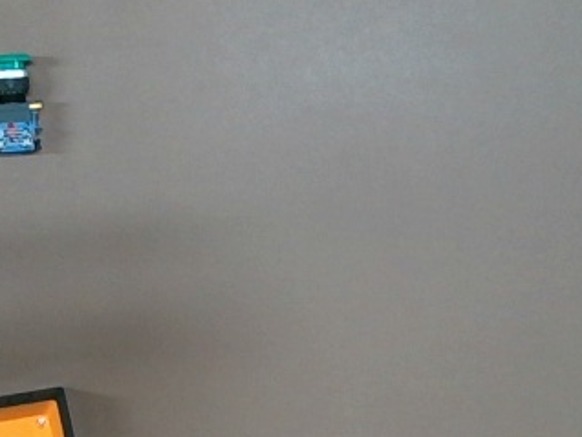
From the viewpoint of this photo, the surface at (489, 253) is 62.9 centimetres away.
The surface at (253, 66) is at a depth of 58.7 centimetres.
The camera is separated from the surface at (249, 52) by 58.5 centimetres.
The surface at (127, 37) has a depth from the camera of 57.3 centimetres.
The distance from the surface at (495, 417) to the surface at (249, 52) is 39.0 centimetres.
